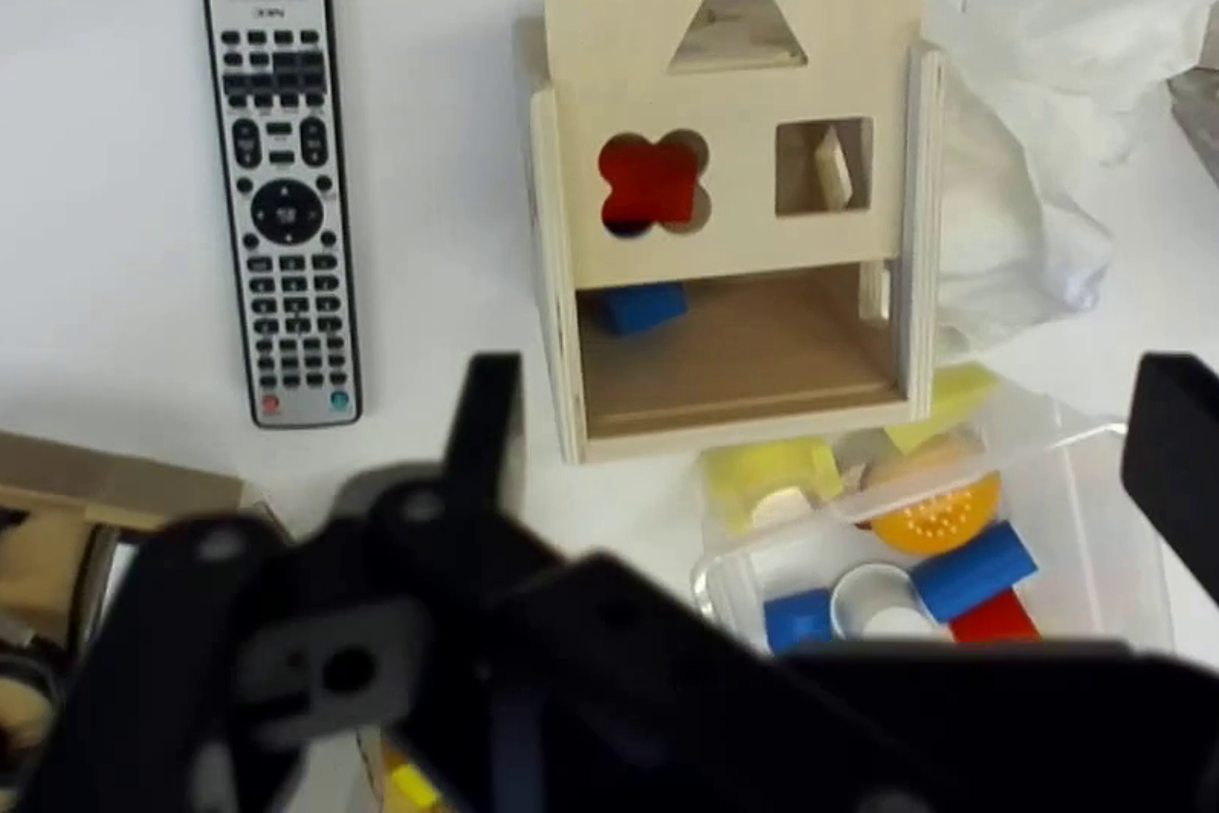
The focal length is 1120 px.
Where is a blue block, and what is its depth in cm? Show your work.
Position in the image: (960, 578)
Opposite edges: (921, 600), (1021, 544)
Size in the image = √((1021 − 921)² + (600 − 544)²) = 115 px
Real size ≈ 6.1 cm
Distance from the camera = focal length × real size ÷ size in the image = 1120 × 6.1 ÷ 115 = 59.4 cm
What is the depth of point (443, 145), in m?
0.505
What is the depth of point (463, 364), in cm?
54.5
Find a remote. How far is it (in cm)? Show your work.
Position in the image: (268, 5)
Opposite edges: (228, 204), (345, 192)
Size in the image = √((345 − 228)² + (204 − 192)²) = 118 px
Real size ≈ 4.9 cm
Distance from the camera = focal length × real size ÷ size in the image = 1120 × 4.9 ÷ 118 = 46.5 cm
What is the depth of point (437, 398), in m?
0.549
